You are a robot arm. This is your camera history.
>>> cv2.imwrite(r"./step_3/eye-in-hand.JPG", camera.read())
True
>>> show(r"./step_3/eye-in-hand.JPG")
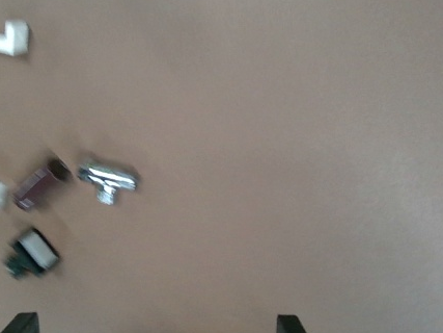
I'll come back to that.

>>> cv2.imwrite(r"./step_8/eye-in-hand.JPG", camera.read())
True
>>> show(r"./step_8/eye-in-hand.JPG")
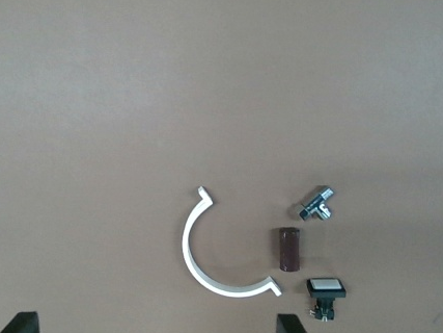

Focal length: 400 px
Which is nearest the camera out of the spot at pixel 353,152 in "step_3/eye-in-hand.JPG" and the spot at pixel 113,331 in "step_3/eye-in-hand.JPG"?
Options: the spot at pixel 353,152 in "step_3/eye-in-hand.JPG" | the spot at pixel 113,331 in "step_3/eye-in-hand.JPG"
the spot at pixel 353,152 in "step_3/eye-in-hand.JPG"
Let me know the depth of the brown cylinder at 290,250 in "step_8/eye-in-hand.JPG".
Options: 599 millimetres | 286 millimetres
599 millimetres
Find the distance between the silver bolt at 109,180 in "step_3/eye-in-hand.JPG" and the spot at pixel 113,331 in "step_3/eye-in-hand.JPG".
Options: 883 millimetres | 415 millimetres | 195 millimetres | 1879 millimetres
195 millimetres
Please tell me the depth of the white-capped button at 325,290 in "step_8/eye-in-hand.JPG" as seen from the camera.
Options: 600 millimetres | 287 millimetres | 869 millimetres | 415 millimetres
600 millimetres
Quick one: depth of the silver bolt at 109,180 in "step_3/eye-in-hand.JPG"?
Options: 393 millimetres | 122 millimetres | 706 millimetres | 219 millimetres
393 millimetres
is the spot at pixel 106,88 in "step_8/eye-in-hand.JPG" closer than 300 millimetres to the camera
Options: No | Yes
No
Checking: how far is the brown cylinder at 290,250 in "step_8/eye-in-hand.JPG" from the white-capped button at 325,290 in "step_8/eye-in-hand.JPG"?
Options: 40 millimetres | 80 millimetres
80 millimetres
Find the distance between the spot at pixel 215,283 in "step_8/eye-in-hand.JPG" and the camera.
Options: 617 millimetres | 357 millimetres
617 millimetres
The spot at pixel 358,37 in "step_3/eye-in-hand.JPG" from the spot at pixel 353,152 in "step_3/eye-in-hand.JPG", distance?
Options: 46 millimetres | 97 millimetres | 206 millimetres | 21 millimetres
97 millimetres
